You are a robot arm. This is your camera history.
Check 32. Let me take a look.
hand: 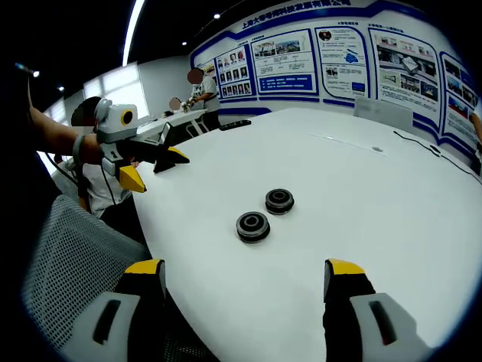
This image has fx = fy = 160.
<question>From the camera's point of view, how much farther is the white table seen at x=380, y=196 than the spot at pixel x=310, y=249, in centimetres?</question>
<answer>4.4 centimeters</answer>
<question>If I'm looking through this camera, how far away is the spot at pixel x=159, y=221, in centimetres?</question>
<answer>25.9 centimeters</answer>
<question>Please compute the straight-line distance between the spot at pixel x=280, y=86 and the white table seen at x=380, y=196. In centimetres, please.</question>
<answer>251.5 centimeters</answer>
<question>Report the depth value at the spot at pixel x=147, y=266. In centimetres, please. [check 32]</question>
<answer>8.6 centimeters</answer>
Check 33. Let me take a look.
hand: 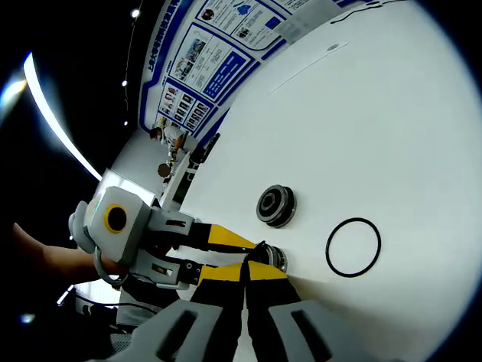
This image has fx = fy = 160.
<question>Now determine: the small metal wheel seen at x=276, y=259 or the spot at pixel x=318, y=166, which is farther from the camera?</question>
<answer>the spot at pixel x=318, y=166</answer>
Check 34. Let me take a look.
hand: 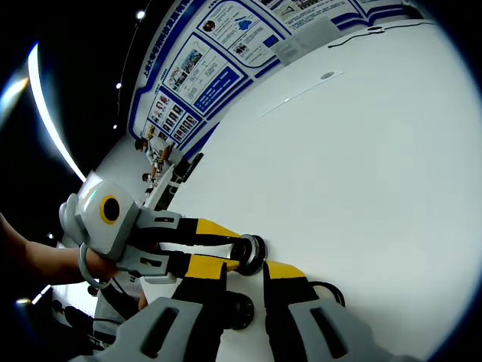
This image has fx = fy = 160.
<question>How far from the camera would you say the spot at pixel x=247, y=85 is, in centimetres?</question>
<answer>195.6 centimeters</answer>
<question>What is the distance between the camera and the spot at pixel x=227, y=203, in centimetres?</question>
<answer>27.6 centimeters</answer>
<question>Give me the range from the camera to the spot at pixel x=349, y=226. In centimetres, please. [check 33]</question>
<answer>9.7 centimeters</answer>
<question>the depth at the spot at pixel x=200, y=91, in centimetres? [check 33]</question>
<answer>240.3 centimeters</answer>
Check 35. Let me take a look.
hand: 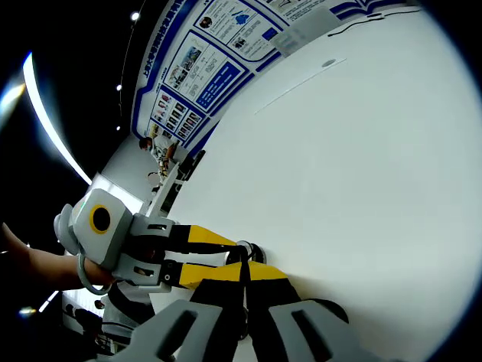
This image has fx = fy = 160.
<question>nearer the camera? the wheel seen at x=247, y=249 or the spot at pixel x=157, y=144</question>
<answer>the wheel seen at x=247, y=249</answer>
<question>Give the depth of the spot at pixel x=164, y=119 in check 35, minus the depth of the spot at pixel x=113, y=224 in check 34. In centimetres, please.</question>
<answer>284.6 centimeters</answer>
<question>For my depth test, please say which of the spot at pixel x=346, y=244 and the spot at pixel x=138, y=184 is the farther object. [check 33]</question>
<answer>the spot at pixel x=138, y=184</answer>
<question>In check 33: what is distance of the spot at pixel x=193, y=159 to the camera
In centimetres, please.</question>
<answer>223.3 centimeters</answer>
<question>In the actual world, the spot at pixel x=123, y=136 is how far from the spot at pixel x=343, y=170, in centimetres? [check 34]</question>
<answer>505.2 centimeters</answer>
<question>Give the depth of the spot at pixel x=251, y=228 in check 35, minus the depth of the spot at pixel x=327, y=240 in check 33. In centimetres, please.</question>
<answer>7.0 centimeters</answer>
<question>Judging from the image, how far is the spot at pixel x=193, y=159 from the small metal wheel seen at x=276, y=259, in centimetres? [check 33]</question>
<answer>225.3 centimeters</answer>
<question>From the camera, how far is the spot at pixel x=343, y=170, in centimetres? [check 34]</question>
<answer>13.9 centimeters</answer>
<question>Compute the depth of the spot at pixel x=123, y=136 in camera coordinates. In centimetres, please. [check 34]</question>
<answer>360.5 centimeters</answer>
